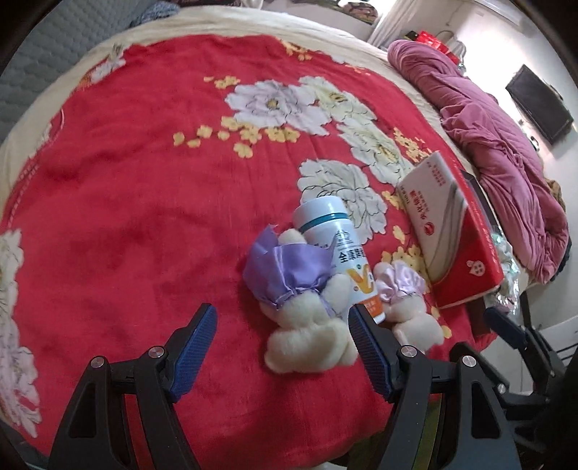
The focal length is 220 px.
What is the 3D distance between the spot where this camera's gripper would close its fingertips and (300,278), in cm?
1.9

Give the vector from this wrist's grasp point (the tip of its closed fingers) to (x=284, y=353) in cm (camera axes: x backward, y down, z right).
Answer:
(-0.4, 3.4, 0.0)

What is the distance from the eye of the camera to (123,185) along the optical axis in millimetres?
162

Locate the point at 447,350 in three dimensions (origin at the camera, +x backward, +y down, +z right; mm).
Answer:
(-175, 111, 175)

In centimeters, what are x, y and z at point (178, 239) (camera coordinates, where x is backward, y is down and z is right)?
(-15.9, -0.7, -8.3)

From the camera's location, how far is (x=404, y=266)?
0.192 m

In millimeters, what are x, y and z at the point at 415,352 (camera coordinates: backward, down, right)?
(-71, 42, 52)

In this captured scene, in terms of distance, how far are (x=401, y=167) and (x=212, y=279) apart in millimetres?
314

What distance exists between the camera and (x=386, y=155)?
298mm

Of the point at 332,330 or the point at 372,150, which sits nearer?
the point at 332,330

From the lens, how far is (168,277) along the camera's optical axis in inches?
5.80

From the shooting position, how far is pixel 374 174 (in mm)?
263

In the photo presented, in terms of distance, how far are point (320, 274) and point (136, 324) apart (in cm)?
13.5

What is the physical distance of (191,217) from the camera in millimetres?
169

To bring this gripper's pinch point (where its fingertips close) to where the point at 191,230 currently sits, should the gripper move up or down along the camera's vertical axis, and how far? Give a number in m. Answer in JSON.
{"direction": "up", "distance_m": 0.049}

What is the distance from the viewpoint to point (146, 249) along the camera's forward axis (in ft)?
0.487

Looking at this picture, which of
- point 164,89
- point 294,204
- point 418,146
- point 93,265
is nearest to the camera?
point 93,265

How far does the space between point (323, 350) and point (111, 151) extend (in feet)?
0.911

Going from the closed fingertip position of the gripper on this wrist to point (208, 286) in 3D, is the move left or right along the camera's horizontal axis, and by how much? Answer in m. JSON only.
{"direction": "left", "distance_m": 0.056}

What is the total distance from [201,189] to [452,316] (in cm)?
31.6

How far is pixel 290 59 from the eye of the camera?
37.2 centimetres

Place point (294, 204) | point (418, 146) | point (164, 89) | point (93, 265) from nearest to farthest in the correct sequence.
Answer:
point (93, 265) < point (294, 204) < point (164, 89) < point (418, 146)

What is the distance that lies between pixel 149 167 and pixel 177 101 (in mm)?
137

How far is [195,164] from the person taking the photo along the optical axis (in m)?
0.194

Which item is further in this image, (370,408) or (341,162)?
(341,162)

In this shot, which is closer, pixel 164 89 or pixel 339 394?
pixel 339 394

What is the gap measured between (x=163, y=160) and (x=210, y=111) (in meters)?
0.109
